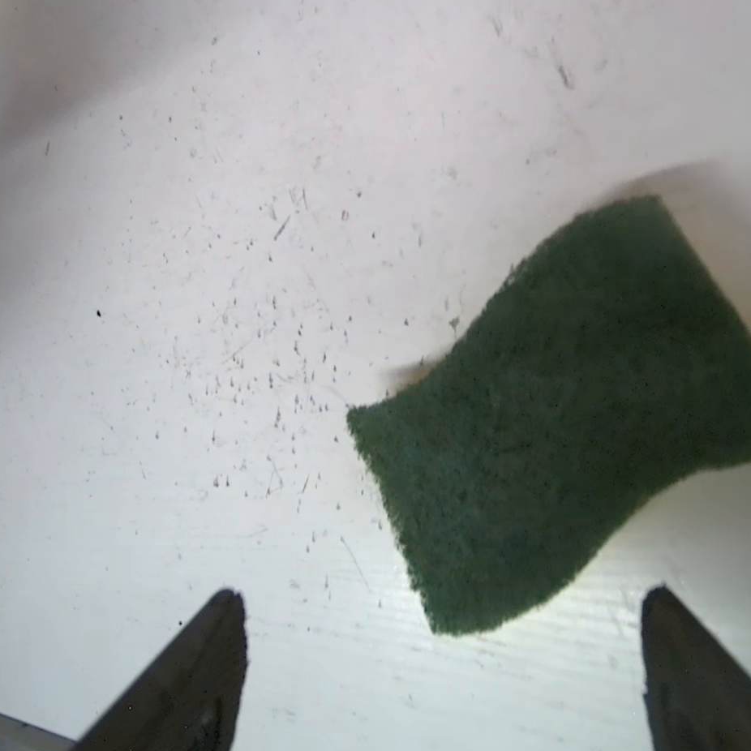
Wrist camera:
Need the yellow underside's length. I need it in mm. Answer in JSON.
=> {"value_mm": 109}
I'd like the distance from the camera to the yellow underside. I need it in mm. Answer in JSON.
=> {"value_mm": 138}
